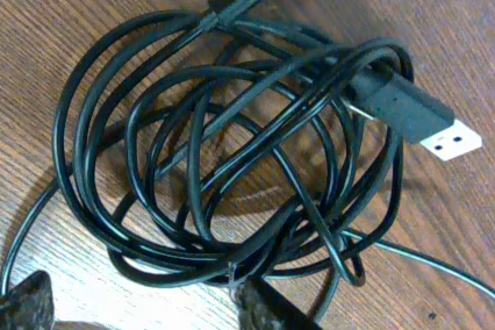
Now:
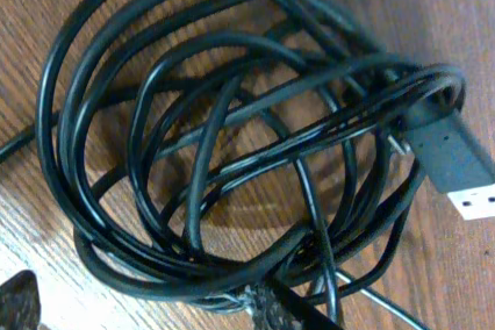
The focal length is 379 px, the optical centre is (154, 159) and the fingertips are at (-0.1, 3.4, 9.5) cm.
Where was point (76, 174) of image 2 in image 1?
[98, 205]
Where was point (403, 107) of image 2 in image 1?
[344, 84]
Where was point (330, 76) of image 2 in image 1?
[278, 76]
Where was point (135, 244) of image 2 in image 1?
[157, 248]
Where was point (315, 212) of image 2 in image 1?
[300, 190]
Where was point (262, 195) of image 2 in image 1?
[261, 182]
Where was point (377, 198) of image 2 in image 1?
[359, 162]
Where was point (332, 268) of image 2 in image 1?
[332, 234]
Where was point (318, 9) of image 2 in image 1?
[253, 27]
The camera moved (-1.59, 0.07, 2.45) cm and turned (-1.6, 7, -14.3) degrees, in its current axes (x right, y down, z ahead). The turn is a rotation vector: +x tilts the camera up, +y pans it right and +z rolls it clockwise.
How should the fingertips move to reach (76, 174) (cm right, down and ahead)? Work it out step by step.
Same point in image 1: (98, 205)
Lens distortion: small
With the camera's turn undone = (98, 205) rotated by (1.6, -7, 14.3) degrees = (42, 174)
Parallax in x = 42 − 76 = -34 px
Pixels from centre = 42 − 154 = -112 px
Depth = (focal length × move right − pixels from centre × move ahead) ÷ parallax = (379 × (-1.59) − (-112) × 2.45) ÷ (-34) = (-602.61 − (-274.4)) ÷ (-34) = -328.21 ÷ (-34) = 9.7 cm
Right of the camera = (x − centre x) × depth ÷ focal length = (76 − 154) × 9.7 ÷ 379 = -2.0 cm
Down from the camera = (y − centre y) × depth ÷ focal length = (174 − 159) × 9.7 ÷ 379 = 0.4 cm
Offset = (right, down, depth) − fingertips = (-2.0, 0.4, 9.7) − (-0.1, 3.4, 9.5) = (-1.9, -3.0, 0.2) cm
Is that point where the fingertips would close? no
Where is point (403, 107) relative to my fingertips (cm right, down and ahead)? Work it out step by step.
Same point in image 1: (344, 84)
Lens distortion: small
With the camera's turn undone = (344, 84) rotated by (1.6, -7, 14.3) degrees = (303, 119)
Parallax in x = 303 − 403 = -100 px
Pixels from centre = 303 − 154 = 149 px
Depth = (focal length × move right − pixels from centre × move ahead) ÷ parallax = (379 × (-1.59) − 149 × 2.45) ÷ (-100) = (-602.61 − 365.05) ÷ (-100) = -967.66 ÷ (-100) = 9.7 cm
Right of the camera ≈ 6.5 cm
Down from the camera ≈ -1.4 cm
Offset = (right, down, depth) − fingertips = (6.5, -1.4, 9.7) − (-0.1, 3.4, 9.5) = (6.6, -4.8, 0.2) cm
Is that point where the fingertips would close? no
